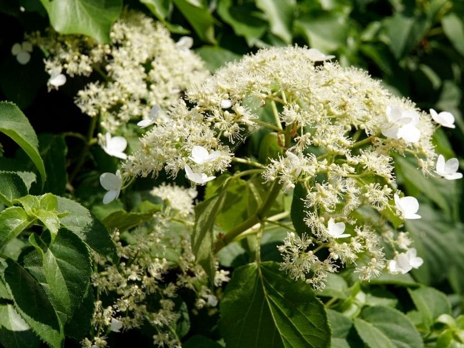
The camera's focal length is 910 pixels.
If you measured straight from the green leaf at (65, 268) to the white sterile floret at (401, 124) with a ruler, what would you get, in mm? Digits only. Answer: 218
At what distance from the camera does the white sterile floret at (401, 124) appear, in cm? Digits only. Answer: 55.4
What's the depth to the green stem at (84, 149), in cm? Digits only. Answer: 70.3
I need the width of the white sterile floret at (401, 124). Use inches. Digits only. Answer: 1.0
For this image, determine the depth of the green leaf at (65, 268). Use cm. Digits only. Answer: 52.1
